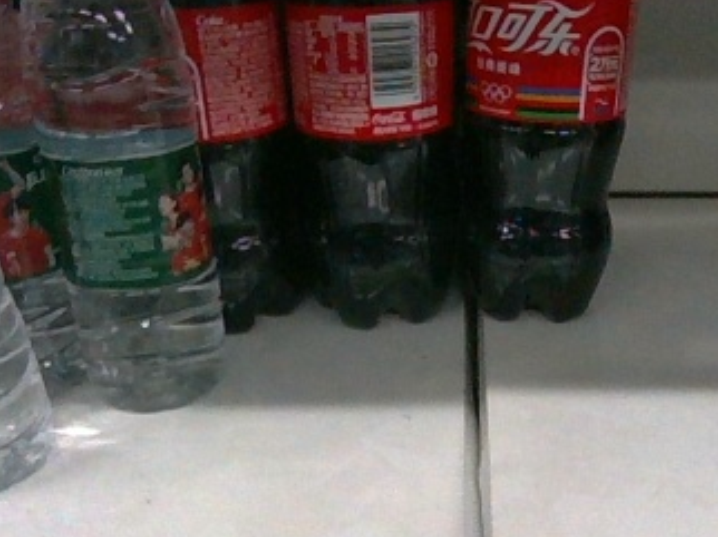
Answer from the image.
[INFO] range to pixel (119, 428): 16 inches
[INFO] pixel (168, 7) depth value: 15 inches
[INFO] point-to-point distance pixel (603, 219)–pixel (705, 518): 7 inches
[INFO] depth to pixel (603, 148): 17 inches
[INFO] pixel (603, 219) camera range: 17 inches
